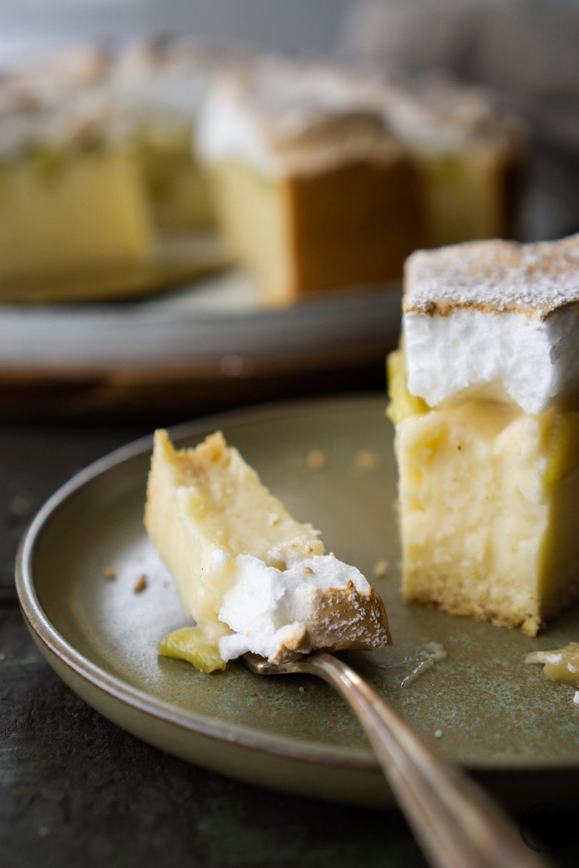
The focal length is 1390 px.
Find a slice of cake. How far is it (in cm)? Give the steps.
Position in the image: (249, 564)
Edges: (152, 468), (338, 649)
Span in the image = √((338 - 152)² + (649 - 468)²) = 260 px
Actual span ≈ 7.0 cm
Depth = focal length × actual span / span in the image = 1390 × 7.0 / 260 = 37.4 cm
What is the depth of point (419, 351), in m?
0.392
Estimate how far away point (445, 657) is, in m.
0.382
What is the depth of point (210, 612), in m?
0.375
